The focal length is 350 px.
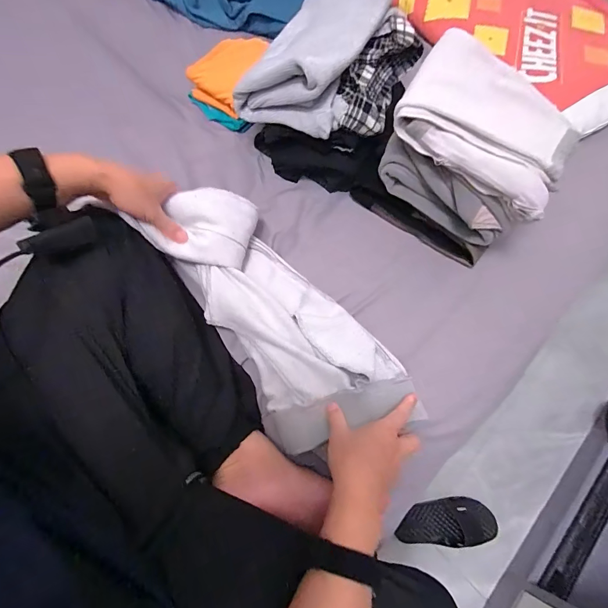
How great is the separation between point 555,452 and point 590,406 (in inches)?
6.81

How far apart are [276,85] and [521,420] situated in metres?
1.08

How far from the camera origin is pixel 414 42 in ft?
1.77

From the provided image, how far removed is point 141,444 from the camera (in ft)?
1.27

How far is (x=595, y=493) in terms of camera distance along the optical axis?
2.680ft

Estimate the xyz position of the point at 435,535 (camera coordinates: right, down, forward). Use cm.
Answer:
(30.9, 54.6, 81.6)

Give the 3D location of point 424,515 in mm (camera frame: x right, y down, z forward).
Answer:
(295, 517, 847)

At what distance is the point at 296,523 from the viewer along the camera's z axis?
0.39 meters

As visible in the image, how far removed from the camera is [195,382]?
45.0 cm

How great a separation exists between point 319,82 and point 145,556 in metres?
0.58

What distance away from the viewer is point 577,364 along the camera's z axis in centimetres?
103.6

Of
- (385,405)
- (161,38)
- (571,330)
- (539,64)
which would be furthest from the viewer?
(571,330)

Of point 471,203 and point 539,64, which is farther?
point 539,64

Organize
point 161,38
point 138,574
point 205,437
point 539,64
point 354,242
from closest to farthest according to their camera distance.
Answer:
1. point 138,574
2. point 205,437
3. point 354,242
4. point 539,64
5. point 161,38

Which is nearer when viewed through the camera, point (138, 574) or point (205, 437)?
point (138, 574)

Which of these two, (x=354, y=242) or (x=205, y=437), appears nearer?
(x=205, y=437)

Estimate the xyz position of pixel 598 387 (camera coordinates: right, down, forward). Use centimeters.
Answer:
(83.6, 23.8, 97.8)

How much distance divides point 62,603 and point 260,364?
280 millimetres

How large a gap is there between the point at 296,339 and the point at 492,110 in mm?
408

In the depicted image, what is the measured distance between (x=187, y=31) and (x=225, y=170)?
44.8 cm

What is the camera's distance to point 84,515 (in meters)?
0.33

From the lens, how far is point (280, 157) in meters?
0.60

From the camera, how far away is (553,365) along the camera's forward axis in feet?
3.48
